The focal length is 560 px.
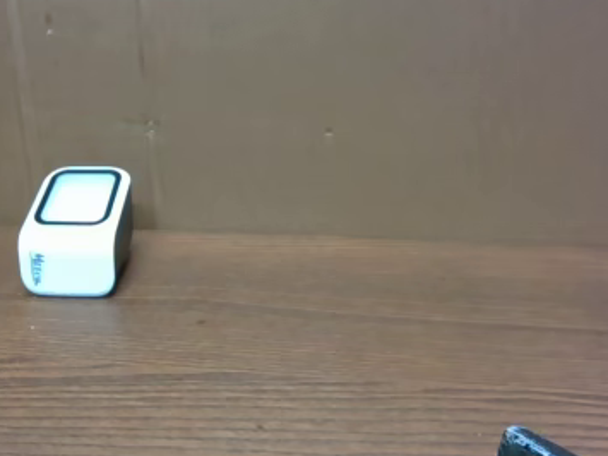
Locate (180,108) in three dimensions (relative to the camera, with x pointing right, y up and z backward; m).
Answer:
(-0.134, 0.128, -0.592)

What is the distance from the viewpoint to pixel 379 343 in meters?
0.450

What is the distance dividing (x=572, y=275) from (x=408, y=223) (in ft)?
0.541

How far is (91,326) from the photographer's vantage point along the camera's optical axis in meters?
0.446

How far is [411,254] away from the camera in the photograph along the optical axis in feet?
2.000

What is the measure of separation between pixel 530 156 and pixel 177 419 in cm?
45.0

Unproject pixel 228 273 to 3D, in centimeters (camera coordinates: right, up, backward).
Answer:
(-7.6, -4.5, -54.6)

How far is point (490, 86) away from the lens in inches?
23.01

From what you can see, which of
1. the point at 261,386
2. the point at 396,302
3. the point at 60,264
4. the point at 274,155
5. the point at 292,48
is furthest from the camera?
the point at 274,155

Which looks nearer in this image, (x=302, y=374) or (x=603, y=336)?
(x=302, y=374)

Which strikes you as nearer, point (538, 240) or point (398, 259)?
point (398, 259)

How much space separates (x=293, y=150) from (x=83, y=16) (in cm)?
26.0

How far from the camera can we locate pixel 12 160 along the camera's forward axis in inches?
24.16

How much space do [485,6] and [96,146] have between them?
0.420 meters

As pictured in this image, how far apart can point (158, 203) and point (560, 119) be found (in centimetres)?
42.9

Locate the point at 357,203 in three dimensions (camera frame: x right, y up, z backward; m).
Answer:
(0.055, 0.027, -0.630)

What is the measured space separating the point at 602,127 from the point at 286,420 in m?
0.445

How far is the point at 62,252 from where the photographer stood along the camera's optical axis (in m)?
0.467

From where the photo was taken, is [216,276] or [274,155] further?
[274,155]

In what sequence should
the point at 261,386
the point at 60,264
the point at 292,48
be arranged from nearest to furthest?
the point at 261,386 → the point at 60,264 → the point at 292,48

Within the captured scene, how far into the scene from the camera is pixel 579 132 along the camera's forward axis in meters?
0.601

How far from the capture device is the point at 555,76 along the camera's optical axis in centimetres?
58.1

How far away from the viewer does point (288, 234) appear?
2.118ft
